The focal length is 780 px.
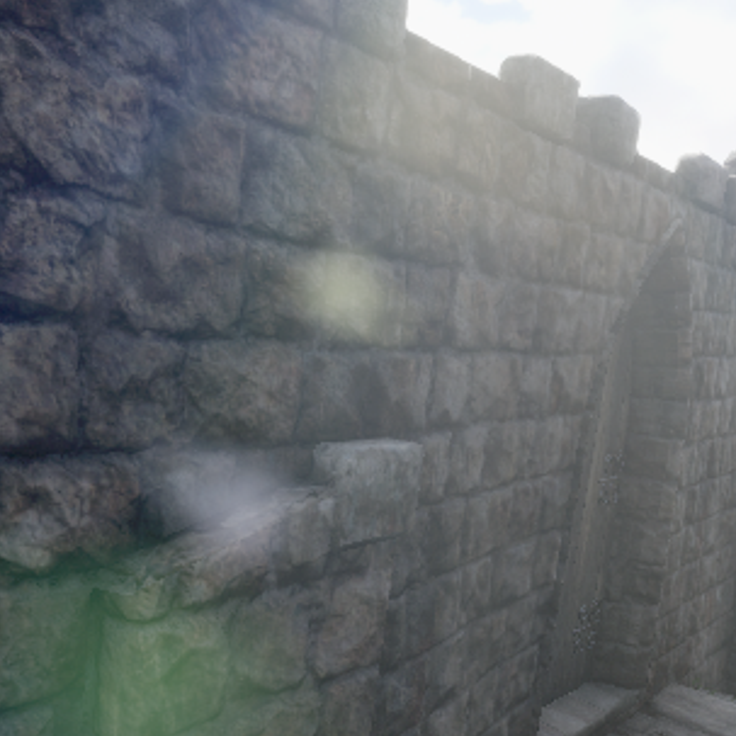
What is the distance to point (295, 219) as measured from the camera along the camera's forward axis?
3.08 m

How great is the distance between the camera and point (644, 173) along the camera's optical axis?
578cm

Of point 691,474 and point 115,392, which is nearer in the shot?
point 115,392

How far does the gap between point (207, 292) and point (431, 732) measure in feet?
9.97

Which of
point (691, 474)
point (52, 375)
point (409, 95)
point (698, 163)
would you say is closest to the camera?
point (52, 375)

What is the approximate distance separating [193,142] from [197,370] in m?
0.81

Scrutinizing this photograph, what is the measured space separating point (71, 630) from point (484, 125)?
10.0 ft

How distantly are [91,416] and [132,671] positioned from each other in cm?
84

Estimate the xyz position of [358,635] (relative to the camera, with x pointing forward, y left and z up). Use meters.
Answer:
(3.29, 0.05, -1.14)

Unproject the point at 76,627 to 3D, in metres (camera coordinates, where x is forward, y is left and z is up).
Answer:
(2.52, 0.99, -0.88)

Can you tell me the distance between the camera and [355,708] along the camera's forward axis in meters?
3.35

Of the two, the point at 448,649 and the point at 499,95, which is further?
the point at 448,649

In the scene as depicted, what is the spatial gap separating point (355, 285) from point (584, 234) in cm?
232

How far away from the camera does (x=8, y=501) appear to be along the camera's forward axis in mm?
2285

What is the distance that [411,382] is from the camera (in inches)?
151

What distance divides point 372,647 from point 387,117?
2.30 meters

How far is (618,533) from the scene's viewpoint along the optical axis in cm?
727

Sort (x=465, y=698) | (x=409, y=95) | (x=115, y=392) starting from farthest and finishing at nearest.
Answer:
1. (x=465, y=698)
2. (x=409, y=95)
3. (x=115, y=392)

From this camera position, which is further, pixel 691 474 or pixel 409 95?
pixel 691 474

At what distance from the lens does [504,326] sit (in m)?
4.54

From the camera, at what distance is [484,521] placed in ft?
15.5

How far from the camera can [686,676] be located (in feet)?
27.5

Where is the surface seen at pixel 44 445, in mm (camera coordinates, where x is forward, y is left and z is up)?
(2363, 1026, -247)
